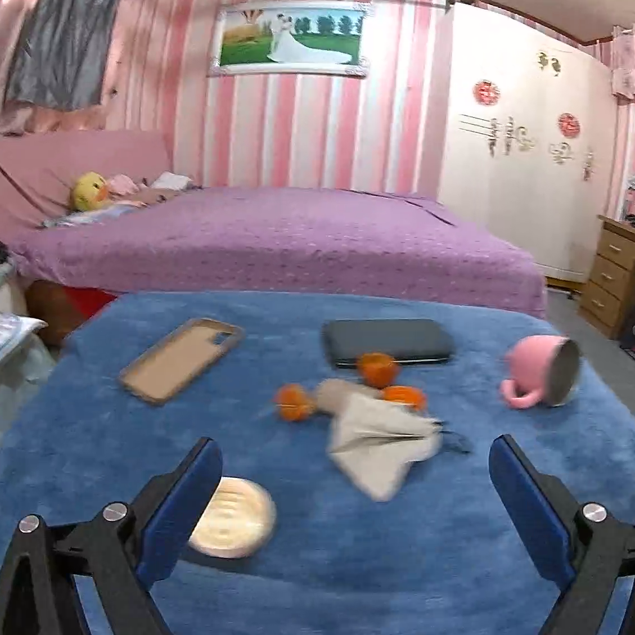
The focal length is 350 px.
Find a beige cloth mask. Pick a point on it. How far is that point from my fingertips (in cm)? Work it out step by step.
Where the fingertips would meet: pixel (352, 437), depth ~ 13.1 cm
Beige cloth mask: pixel (377, 438), depth ~ 27.0 cm
Ahead = object depth - fingertip depth = 27.0 - 13.1 = 13.9 cm
Right of the fingertips ~ 1.9 cm
Down from the fingertips ~ 3.9 cm
Distance = sqrt(ahead**2 + right**2 + down**2) = sqrt(13.9**2 + 1.9**2 + 3.9**2) = 14.6 cm
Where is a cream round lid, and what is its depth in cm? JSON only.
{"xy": [236, 522], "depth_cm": 19.9}
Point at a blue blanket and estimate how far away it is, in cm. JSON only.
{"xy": [408, 606], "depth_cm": 16.7}
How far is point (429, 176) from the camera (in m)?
2.351
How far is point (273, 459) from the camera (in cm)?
26.3
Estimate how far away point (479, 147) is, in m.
2.000
